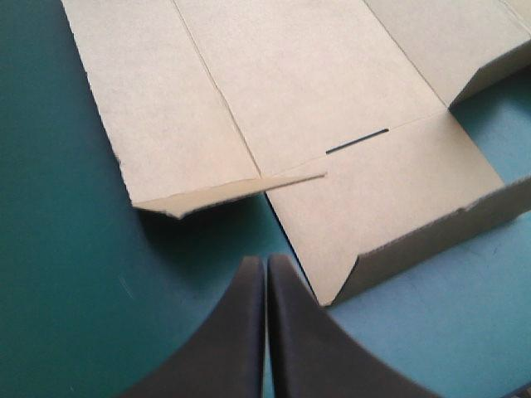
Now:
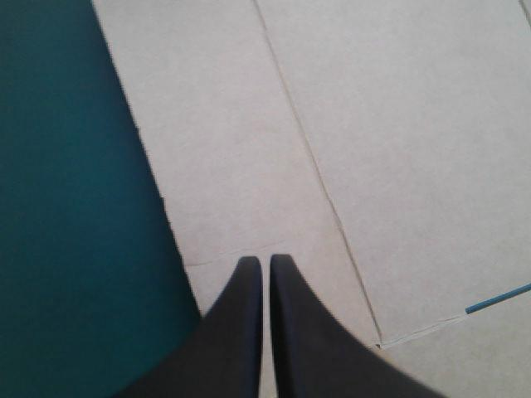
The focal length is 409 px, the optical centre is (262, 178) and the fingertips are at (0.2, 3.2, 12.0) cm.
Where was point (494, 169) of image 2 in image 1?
[339, 66]
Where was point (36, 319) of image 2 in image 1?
out of view
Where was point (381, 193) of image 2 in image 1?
[257, 84]
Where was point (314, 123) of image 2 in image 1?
[207, 45]
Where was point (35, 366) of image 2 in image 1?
out of view
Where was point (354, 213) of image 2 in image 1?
[237, 97]
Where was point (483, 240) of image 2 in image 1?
[334, 108]
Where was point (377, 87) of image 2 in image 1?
[251, 24]
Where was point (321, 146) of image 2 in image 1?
[212, 58]
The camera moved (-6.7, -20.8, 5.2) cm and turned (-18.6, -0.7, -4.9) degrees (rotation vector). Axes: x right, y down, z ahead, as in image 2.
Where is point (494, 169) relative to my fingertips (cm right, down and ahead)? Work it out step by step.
Same point in image 1: (339, 66)
Lens distortion: small
Without the rotation = (339, 66) rotated by (18.6, 0.7, 4.9) degrees = (374, -88)
Disparity in y = -88 − 169 = -257 px
Pixels from centre = -88 − 178 = -266 px
Depth = (focal length × move down − pixels from centre × move ahead) ÷ disparity = (409 × (-20.8) − (-266) × 5.2) ÷ (-257) = (-8507.2 − (-1383.2)) ÷ (-257) = -7124 ÷ (-257) = 27.7 cm
Right of the camera = (x − centre x) × depth ÷ focal length = (494 − 262) × 27.7 ÷ 409 = 15.7 cm
Down from the camera = (y − centre y) × depth ÷ focal length = (169 − 178) × 27.7 ÷ 409 = -0.6 cm
Offset = (right, down, depth) − fingertips = (15.7, -0.6, 27.7) − (0.2, 3.2, 12.0) = (15.5, -3.8, 15.7) cm
Between the fingers? no
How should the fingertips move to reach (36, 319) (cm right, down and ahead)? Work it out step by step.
Same point in image 1: out of view, so can't triangulate
Depth by eye ≈ 24.8 cm
Right of the camera ≈ -13.5 cm
Down from the camera ≈ 8.5 cm
Offset = (right, down, depth) − fingertips = (-13.5, 8.5, 24.8) − (0.2, 3.2, 12.0) = (-13.7, 5.3, 12.8) cm
Between the fingers? no
